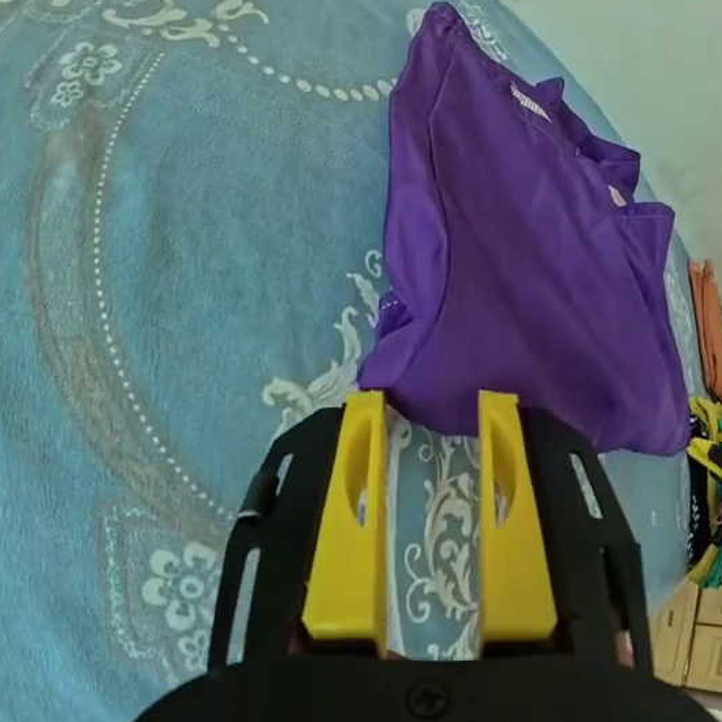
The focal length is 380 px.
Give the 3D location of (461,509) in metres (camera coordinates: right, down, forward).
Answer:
(0.077, 0.116, 0.277)

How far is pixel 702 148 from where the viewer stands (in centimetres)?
75.6

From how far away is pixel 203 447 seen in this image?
0.628 feet

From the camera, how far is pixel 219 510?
0.186 m

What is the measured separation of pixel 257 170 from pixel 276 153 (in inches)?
0.87

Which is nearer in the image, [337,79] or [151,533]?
[151,533]

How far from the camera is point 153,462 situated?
0.579ft

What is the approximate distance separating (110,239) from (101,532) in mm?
149

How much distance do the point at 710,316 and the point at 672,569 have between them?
3.231 ft

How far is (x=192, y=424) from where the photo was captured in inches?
7.53

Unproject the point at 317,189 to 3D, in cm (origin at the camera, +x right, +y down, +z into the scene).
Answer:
(-3.4, -12.3, 26.5)

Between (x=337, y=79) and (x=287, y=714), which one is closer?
(x=287, y=714)

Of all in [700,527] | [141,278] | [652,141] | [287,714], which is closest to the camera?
[287,714]

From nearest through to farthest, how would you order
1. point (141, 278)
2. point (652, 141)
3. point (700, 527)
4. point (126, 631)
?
point (126, 631)
point (141, 278)
point (700, 527)
point (652, 141)

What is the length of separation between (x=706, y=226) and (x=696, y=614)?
2.132 m

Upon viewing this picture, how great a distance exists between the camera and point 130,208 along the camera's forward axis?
19.4 centimetres

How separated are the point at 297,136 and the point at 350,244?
3.76 inches

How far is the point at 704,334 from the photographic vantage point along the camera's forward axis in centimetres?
100.8

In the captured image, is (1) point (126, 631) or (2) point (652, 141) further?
(2) point (652, 141)

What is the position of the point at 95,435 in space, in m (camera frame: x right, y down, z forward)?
(-0.132, 0.032, 0.164)

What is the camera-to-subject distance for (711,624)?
120.4 centimetres

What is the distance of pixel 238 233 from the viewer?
8.96 inches

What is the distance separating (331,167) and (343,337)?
133 millimetres
